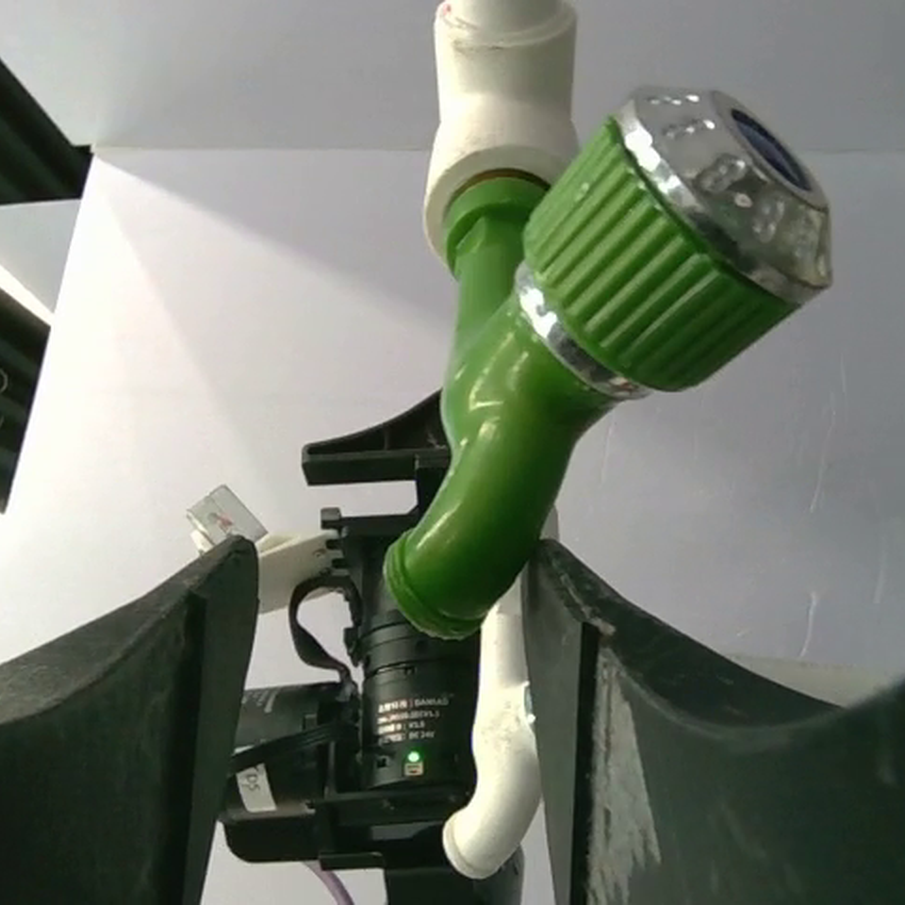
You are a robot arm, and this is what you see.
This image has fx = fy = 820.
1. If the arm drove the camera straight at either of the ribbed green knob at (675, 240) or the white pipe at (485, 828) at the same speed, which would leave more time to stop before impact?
The white pipe
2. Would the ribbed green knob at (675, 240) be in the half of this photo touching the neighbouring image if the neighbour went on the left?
No
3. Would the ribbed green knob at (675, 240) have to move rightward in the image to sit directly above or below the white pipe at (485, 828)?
No
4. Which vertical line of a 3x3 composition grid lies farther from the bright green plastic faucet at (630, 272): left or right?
Left
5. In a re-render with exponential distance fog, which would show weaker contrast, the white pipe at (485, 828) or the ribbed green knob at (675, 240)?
The white pipe
